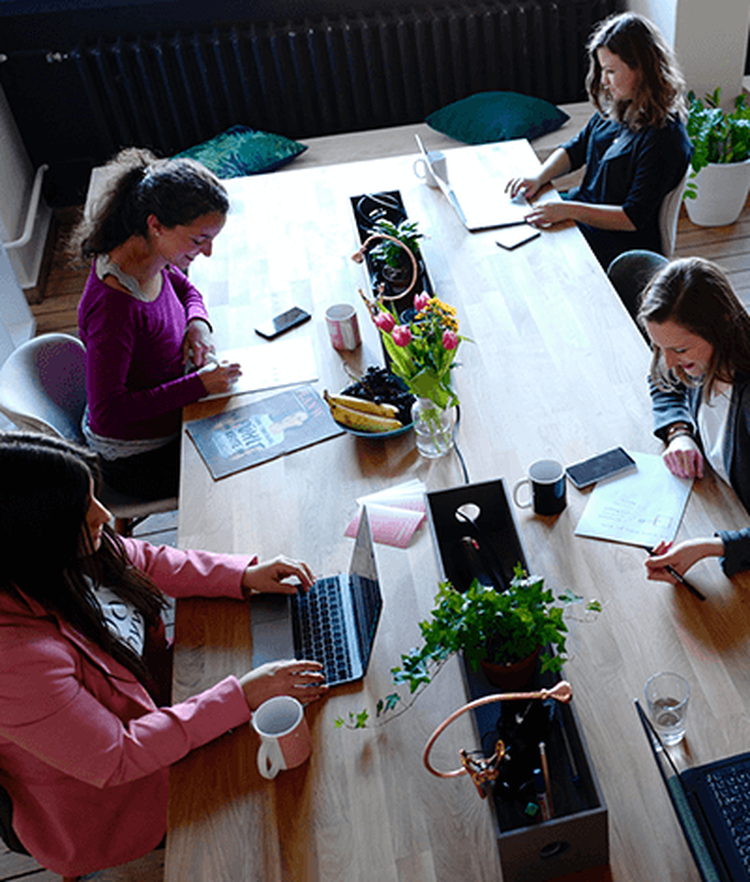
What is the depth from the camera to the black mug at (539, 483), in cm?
174.4
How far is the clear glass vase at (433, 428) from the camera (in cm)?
198.5
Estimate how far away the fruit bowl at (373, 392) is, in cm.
204.7
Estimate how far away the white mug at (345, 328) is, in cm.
231.9
